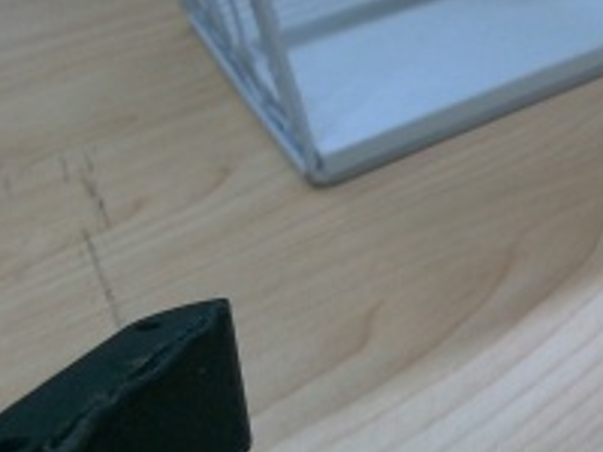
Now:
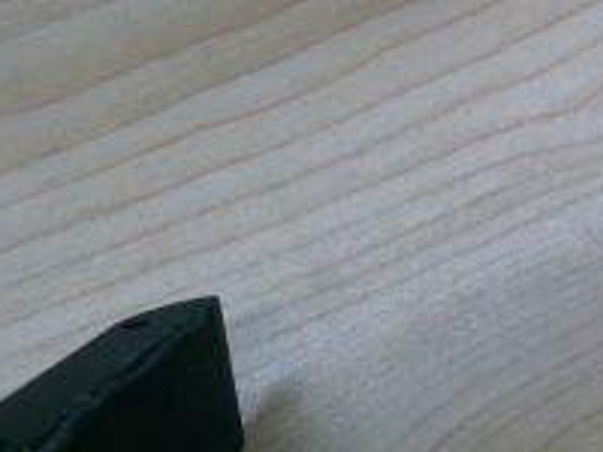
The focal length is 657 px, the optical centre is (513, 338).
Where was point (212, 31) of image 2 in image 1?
hidden
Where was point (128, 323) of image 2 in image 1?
on the gripper
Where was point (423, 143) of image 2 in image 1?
out of view
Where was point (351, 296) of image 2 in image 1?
out of view
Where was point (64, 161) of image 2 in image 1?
out of view
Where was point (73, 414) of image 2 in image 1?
on the gripper
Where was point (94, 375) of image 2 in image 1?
on the gripper
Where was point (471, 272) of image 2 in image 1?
out of view
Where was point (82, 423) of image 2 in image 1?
on the gripper
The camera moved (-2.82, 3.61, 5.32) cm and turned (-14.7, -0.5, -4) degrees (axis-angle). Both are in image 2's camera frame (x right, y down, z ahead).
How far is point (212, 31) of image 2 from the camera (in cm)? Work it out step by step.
In image 1: hidden, so can't triangulate
Depth by eye ≈ 12.5 cm
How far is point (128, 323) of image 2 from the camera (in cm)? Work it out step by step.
In image 1: it moves with the camera, so can't triangulate
Depth by eye ≈ 7.7 cm
